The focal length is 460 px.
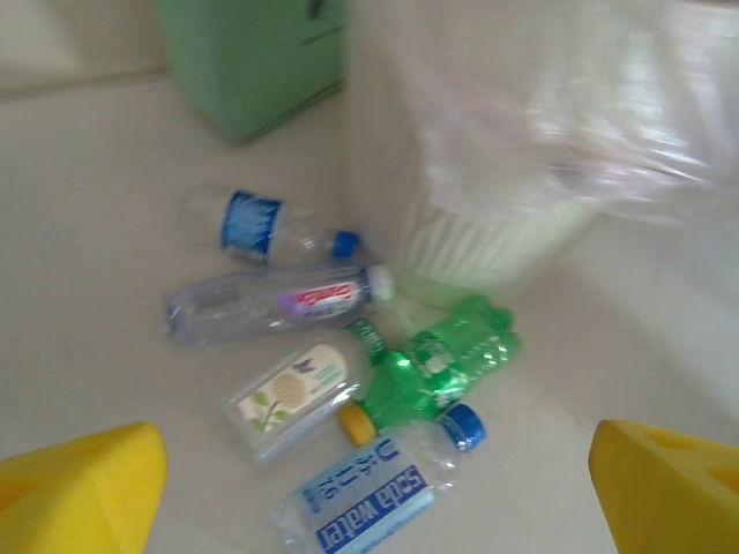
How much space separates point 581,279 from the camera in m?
0.458

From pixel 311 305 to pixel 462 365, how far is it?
12.3cm

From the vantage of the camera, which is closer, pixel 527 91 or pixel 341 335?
pixel 527 91

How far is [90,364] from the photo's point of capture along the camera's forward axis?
1.172 feet

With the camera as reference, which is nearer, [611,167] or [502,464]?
[611,167]

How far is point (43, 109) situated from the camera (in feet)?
1.577

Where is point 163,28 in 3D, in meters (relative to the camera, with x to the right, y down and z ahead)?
(-0.186, -0.223, 0.404)

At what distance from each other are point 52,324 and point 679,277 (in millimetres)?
599

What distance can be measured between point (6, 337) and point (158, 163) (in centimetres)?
20.8

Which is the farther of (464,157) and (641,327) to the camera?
(641,327)

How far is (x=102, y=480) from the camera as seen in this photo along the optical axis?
0.074 m

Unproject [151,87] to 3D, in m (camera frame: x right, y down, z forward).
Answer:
(-0.250, -0.217, 0.516)

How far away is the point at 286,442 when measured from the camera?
30.1 cm

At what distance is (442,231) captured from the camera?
313 millimetres

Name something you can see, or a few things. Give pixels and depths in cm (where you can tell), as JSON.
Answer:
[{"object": "soda water bottle", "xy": [370, 501]}, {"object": "crumpled green bottle", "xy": [445, 359], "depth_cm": 33.2}, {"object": "pink label", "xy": [327, 300], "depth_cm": 35.6}, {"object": "blue-labelled bottle", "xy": [265, 225], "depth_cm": 38.0}]

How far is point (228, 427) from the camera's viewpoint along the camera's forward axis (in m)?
0.348

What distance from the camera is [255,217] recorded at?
37.9 cm

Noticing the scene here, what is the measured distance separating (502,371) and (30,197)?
46.6cm
